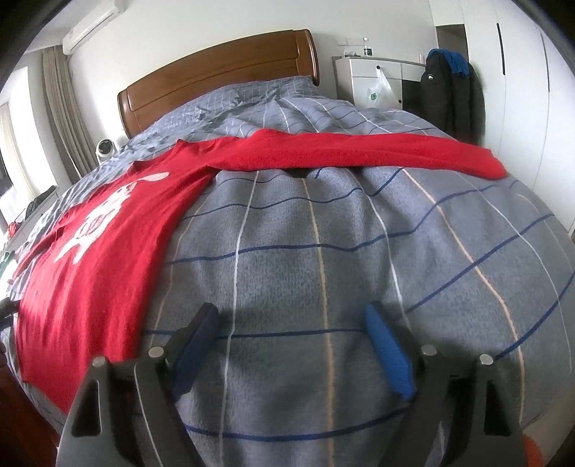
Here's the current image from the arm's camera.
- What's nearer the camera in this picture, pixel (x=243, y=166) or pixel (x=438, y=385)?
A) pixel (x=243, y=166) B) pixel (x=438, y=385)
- B)
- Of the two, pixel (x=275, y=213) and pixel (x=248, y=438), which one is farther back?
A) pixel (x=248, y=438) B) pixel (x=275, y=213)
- B)
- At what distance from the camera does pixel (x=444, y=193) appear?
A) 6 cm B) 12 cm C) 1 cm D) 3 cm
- B)
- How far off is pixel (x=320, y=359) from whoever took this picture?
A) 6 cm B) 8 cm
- B)
